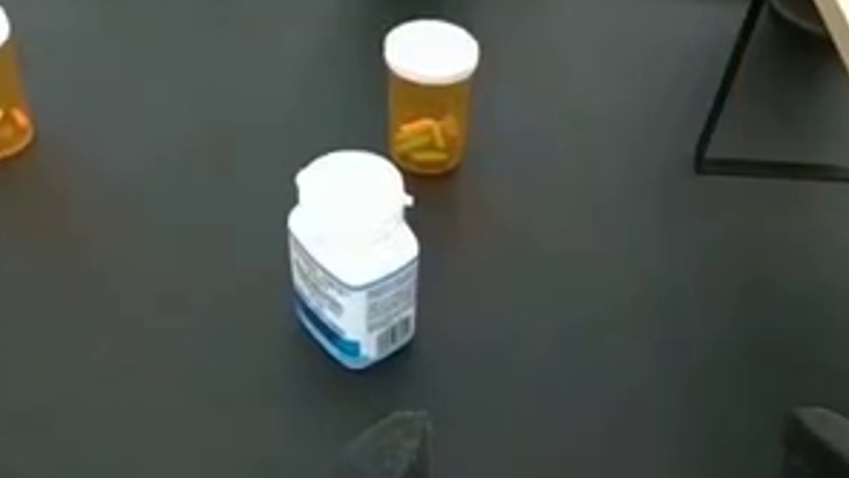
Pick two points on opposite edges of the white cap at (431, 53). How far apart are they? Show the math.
Real size ≈ 4.5 cm
Edges: (384, 53), (479, 53)
Apparent size = 479 - 384 = 95 px
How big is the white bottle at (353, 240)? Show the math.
Real size ≈ 9.0 cm
Edges: (347, 150), (363, 366)
Apparent size = sqrt((363 - 347)^2 + (366 - 150)^2) = 217 px
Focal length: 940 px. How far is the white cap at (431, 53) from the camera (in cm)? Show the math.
Depth = focal length * real size / apparent size = 940 * 4.5 / 95 = 44.5 cm
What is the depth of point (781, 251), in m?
0.478
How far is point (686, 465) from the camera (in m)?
0.385
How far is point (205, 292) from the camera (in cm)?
41.5
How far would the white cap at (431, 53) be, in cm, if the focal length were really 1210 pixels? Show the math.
Depth = focal length * real size / apparent size = 1210 * 4.5 / 95 = 57.3 cm
